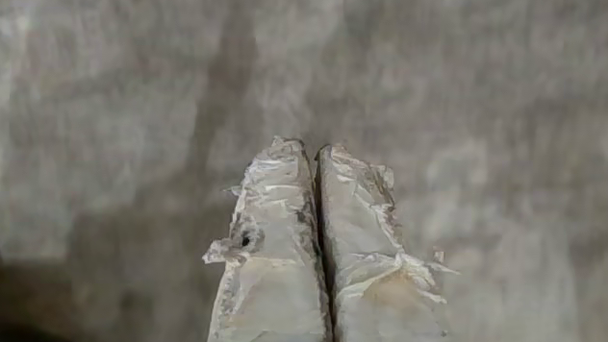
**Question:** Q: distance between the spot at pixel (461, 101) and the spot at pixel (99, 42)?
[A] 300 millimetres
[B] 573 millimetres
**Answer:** A

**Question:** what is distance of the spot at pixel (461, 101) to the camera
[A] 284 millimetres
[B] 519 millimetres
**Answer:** B

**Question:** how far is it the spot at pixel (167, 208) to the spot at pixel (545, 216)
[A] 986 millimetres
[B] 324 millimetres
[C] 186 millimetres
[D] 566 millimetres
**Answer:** B

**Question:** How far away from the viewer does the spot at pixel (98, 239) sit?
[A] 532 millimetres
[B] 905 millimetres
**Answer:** A

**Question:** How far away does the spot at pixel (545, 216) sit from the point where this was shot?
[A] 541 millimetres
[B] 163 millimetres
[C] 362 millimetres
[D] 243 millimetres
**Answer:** A

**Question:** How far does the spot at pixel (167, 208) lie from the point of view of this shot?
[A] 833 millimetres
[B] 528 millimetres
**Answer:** B

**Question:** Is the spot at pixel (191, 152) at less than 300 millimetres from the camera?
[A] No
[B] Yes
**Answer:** A

